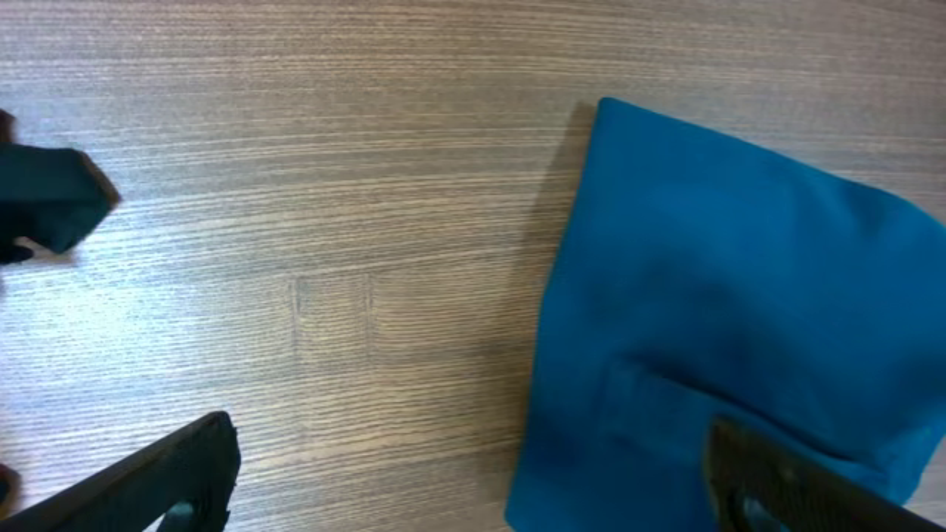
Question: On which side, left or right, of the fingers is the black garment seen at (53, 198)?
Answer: left

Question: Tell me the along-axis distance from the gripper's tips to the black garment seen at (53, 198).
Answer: ~0.126 m

